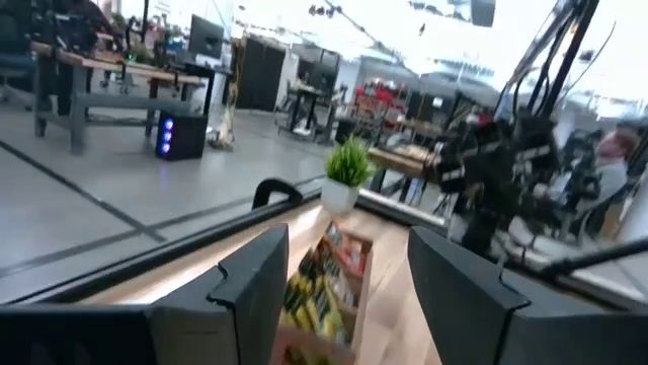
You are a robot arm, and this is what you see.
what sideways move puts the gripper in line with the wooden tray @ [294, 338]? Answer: Left by 3.7 centimetres
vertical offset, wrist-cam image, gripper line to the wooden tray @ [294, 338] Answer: Down by 15.1 centimetres
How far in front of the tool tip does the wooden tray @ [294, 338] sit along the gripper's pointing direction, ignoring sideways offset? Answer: 11.0 centimetres
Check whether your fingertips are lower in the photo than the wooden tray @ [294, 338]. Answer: No
